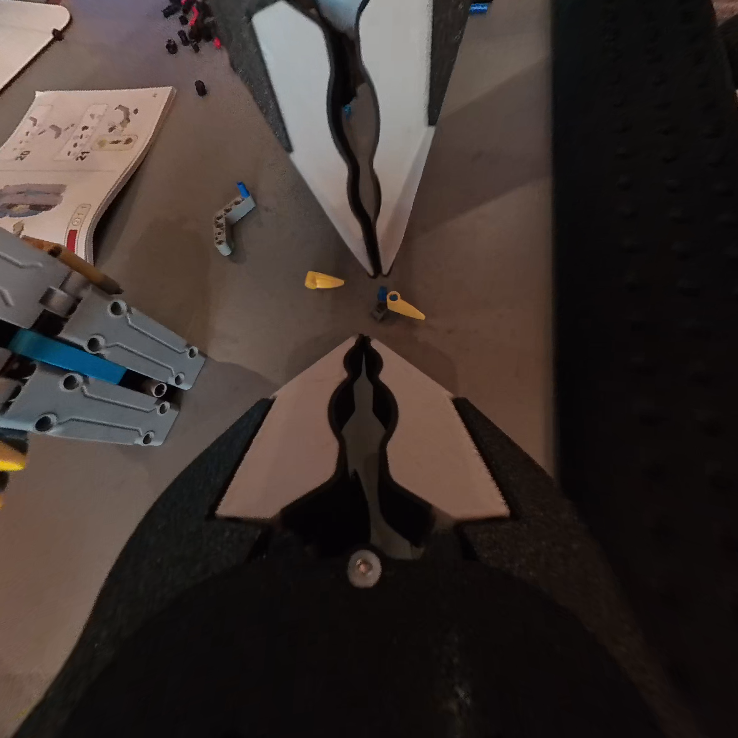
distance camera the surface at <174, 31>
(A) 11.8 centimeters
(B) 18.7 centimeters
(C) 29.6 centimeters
C
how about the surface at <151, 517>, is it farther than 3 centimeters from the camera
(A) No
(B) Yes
B
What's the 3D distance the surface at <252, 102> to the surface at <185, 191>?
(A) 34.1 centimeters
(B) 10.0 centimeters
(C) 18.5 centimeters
B
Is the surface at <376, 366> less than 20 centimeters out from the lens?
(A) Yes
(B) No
A
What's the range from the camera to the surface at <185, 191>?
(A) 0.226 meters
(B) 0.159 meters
A
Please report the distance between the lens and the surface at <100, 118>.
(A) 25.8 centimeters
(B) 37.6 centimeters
A
